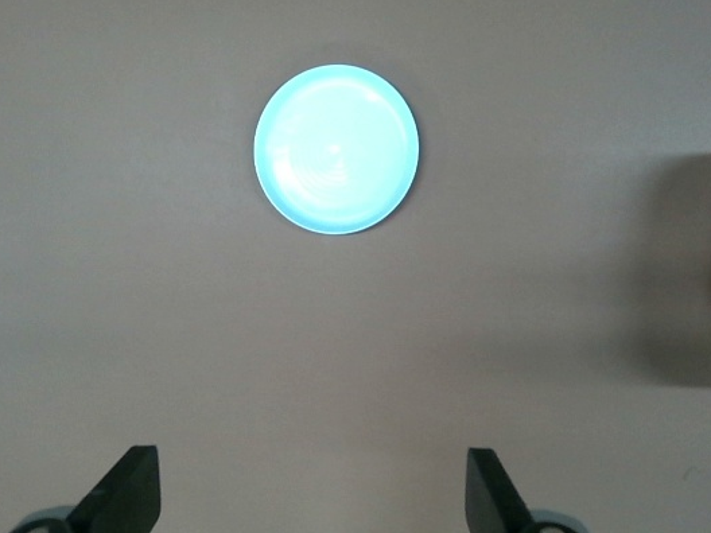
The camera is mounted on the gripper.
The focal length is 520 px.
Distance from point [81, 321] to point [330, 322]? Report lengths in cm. I get 32.1 centimeters.
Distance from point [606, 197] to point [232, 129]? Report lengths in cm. I get 42.9 centimeters.
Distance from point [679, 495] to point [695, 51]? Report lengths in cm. I get 49.5 centimeters.
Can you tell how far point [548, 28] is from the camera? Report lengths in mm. 567 millimeters, roughly.
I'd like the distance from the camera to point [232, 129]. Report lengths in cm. Estimated at 61.1 centimeters.
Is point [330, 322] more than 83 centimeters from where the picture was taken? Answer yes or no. No
